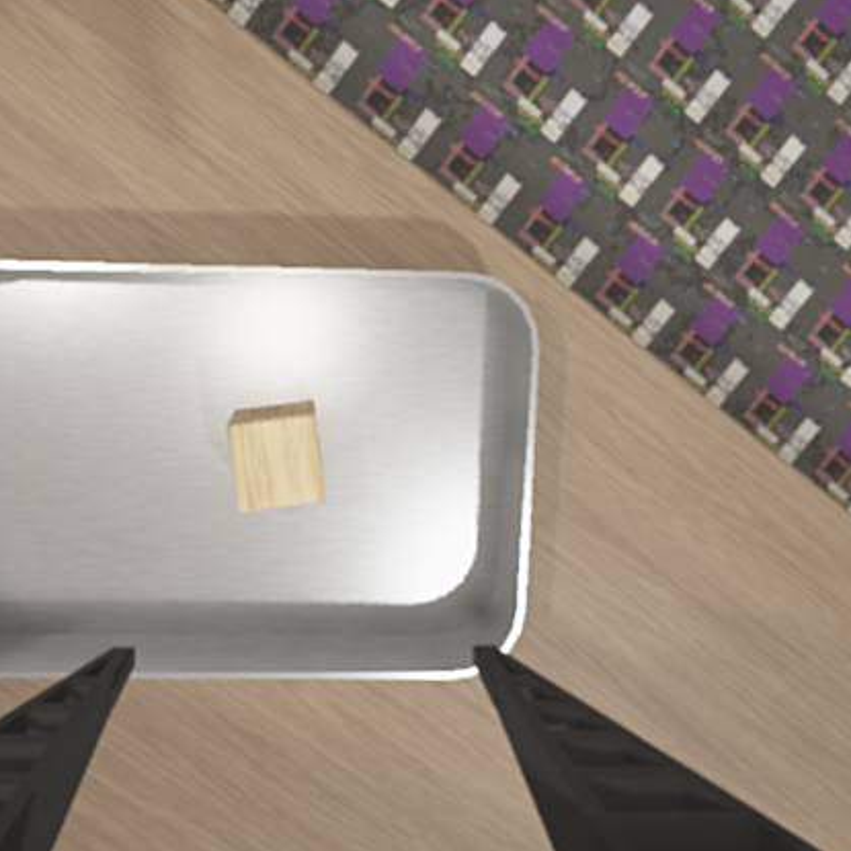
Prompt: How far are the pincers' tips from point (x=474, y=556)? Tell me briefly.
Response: 0.215 meters in a straight line.

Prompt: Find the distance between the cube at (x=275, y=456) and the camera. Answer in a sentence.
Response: The depth is 0.296 meters.

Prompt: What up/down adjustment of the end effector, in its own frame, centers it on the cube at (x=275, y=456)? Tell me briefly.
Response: Should be 0.014 meters up.

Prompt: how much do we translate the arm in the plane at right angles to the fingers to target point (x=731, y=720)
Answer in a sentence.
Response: The move is 0.226 meters right and 0.141 meters down.

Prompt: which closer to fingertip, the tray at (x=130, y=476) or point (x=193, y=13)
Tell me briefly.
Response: The nearer one: the tray at (x=130, y=476).

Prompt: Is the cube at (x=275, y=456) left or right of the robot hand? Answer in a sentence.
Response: I'd say left.

